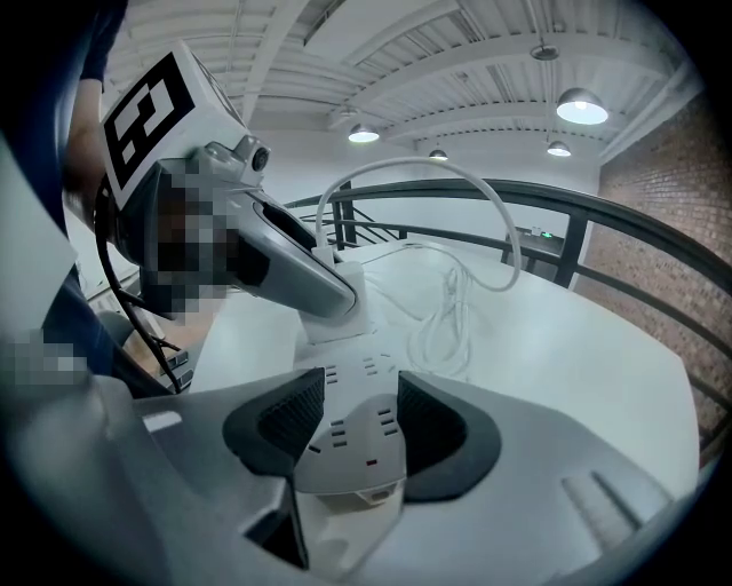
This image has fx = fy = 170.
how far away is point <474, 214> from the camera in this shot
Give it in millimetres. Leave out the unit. 4100
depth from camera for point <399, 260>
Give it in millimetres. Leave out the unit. 415
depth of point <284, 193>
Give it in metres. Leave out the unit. 3.023
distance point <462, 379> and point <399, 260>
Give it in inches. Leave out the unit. 12.5
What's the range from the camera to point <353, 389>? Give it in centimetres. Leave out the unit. 11.3
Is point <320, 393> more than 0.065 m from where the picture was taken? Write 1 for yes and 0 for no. 1
